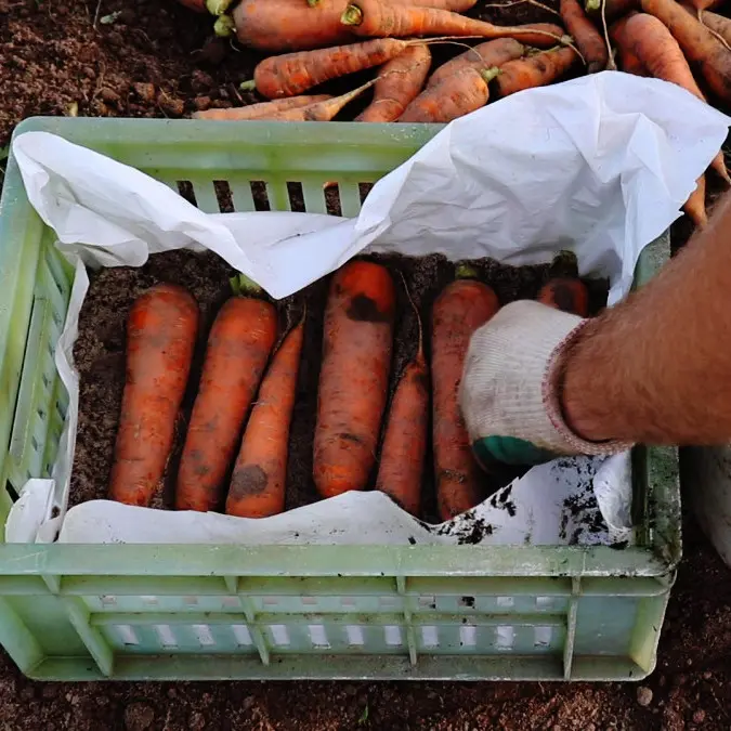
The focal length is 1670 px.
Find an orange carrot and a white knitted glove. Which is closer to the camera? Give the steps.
Orange carrot: pixel (446, 380), depth ≈ 111.7 cm
White knitted glove: pixel (521, 387), depth ≈ 99.5 cm
Comparison: 99.5 < 111.7
Closer: white knitted glove
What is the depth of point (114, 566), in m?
0.929
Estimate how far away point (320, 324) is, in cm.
117.1
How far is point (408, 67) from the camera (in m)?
1.254
